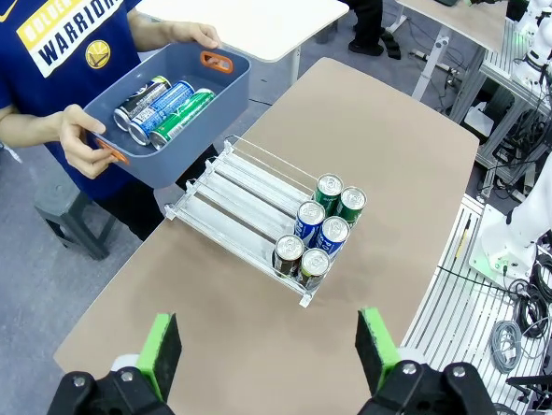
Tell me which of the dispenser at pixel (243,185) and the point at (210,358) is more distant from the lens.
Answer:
The dispenser at pixel (243,185)
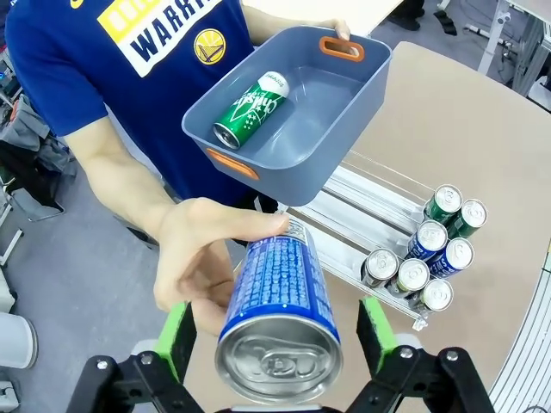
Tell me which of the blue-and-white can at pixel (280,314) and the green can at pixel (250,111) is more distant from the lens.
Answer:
The green can
